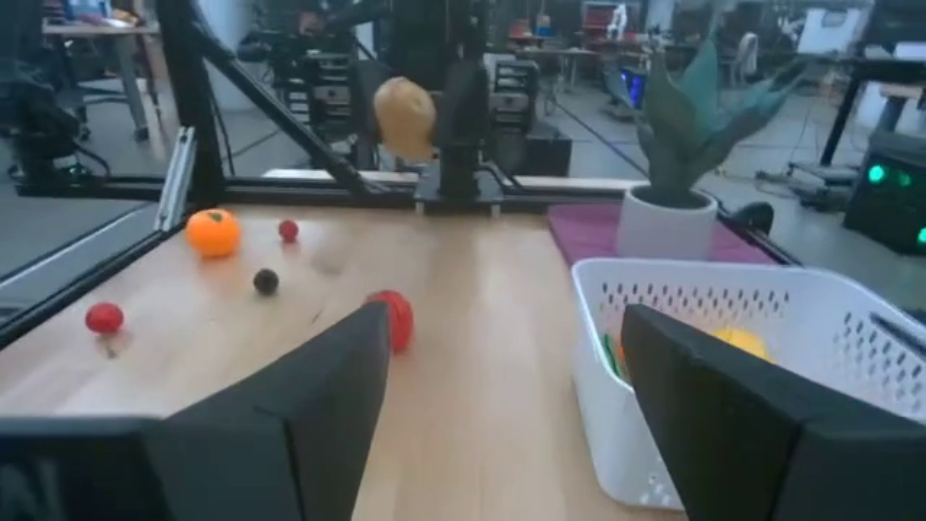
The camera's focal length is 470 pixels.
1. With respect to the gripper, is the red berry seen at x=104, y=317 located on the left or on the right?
left
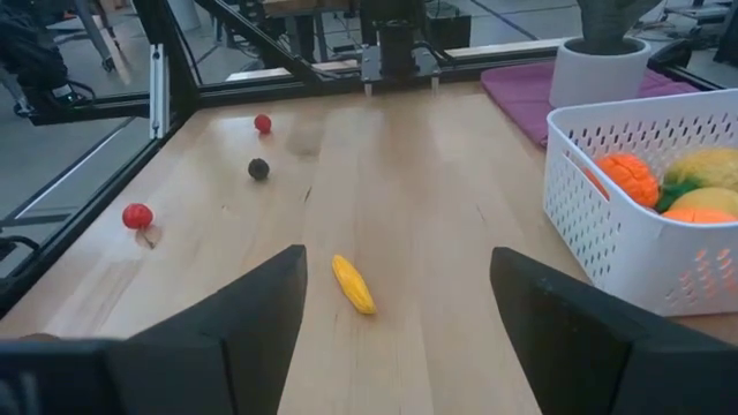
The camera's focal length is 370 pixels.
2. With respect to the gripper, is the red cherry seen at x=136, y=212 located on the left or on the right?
left
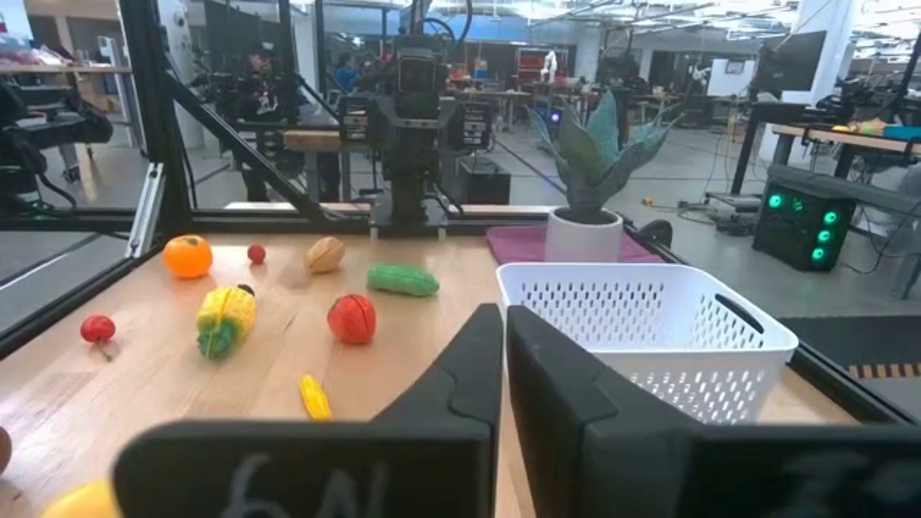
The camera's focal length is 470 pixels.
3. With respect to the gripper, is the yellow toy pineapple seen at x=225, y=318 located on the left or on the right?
left
